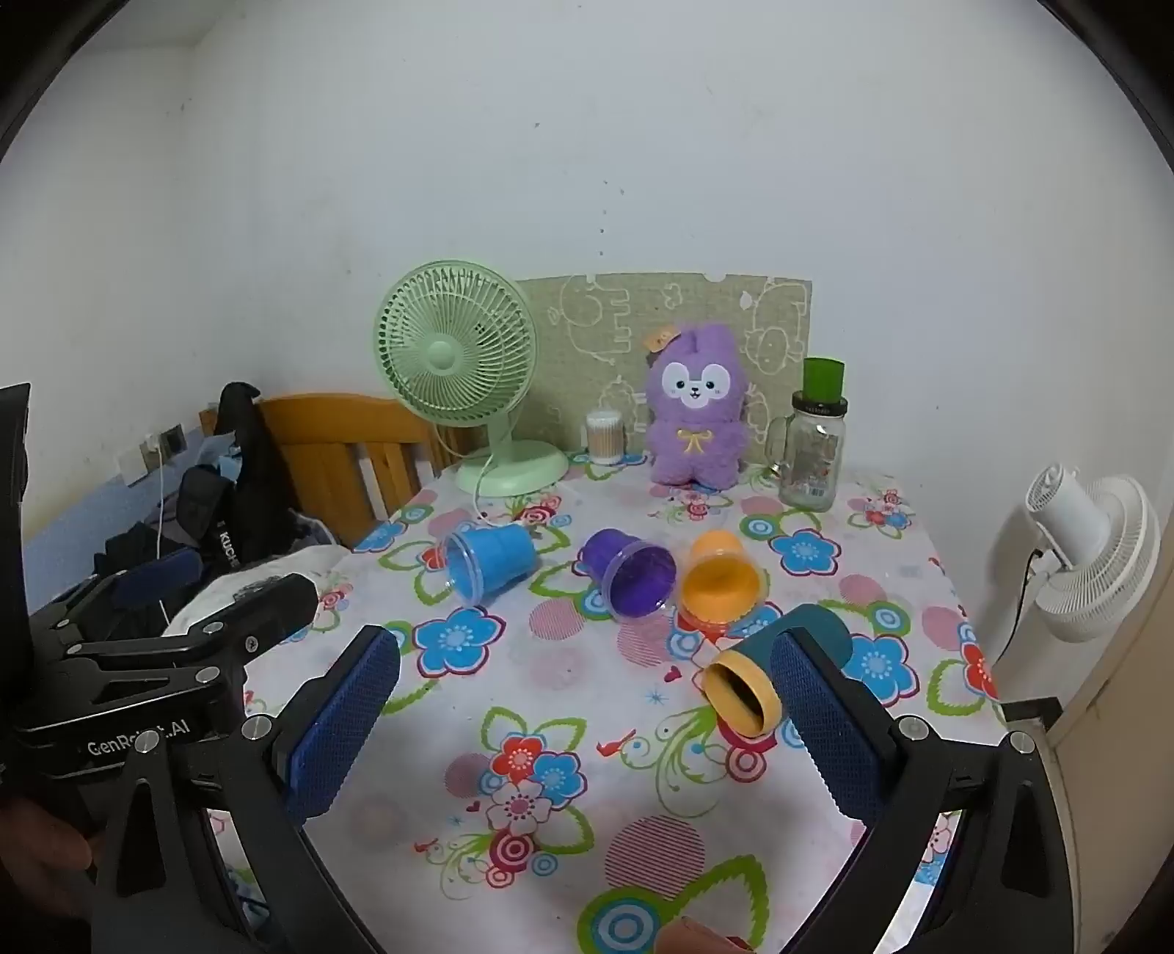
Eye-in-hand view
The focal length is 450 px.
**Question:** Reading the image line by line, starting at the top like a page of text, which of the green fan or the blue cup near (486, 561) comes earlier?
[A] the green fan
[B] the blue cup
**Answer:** A

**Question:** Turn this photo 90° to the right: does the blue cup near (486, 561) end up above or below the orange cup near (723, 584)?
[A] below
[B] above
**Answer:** B

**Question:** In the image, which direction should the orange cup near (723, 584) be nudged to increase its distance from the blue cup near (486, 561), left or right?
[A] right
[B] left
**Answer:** A

